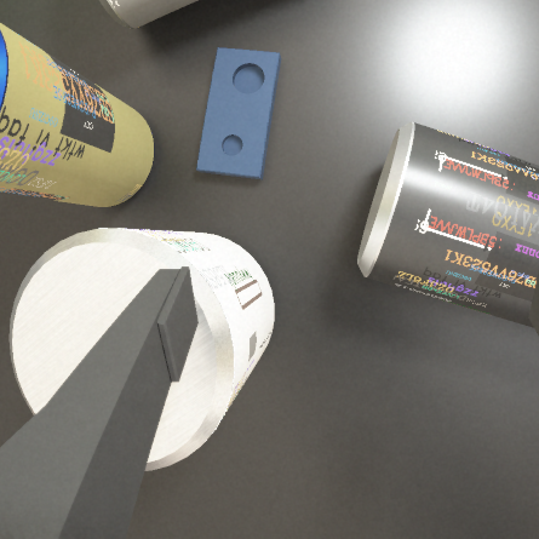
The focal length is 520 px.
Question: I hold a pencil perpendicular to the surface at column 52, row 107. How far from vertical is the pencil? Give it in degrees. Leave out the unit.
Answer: 90

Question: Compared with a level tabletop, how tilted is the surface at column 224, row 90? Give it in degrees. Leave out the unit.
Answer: 0

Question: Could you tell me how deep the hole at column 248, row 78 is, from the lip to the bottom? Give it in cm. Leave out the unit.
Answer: 0.5

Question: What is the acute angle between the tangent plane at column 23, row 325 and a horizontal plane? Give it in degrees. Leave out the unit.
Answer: 0

